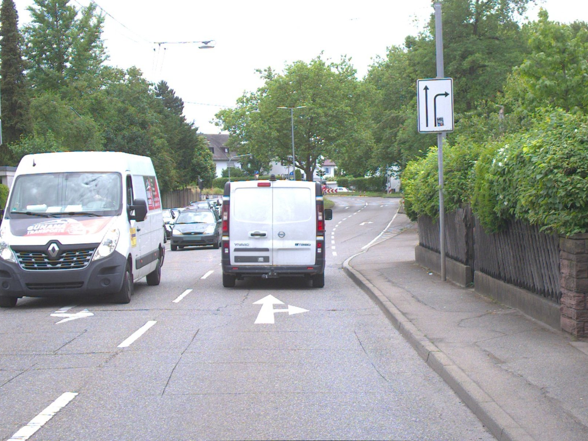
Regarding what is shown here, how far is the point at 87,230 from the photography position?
19.1 m

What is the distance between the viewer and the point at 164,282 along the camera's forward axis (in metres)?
23.9

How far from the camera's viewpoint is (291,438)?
26.2 ft

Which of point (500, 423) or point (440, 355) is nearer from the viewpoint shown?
point (500, 423)

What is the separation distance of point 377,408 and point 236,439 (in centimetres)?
147

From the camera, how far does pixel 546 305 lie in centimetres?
1411

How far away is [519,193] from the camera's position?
1452 centimetres

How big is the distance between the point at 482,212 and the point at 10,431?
11070 millimetres

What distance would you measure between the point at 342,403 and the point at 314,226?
12.2m

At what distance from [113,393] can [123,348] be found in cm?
304

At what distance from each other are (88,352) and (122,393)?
9.34 feet

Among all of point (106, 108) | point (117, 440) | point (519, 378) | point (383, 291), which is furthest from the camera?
point (106, 108)

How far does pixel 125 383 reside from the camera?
10.5m

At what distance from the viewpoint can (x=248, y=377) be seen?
10823mm

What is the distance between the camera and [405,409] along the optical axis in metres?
9.20

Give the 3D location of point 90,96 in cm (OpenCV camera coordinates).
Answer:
(-1051, -635, 6500)

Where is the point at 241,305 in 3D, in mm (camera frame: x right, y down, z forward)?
(-770, 1234, 18432)

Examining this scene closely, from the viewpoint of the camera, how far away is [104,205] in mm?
19971

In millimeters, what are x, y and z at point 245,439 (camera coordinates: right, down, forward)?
(-307, 1379, 7998)

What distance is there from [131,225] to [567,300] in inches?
324

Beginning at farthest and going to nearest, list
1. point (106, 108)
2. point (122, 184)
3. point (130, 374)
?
1. point (106, 108)
2. point (122, 184)
3. point (130, 374)

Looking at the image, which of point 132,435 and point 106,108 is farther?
point 106,108
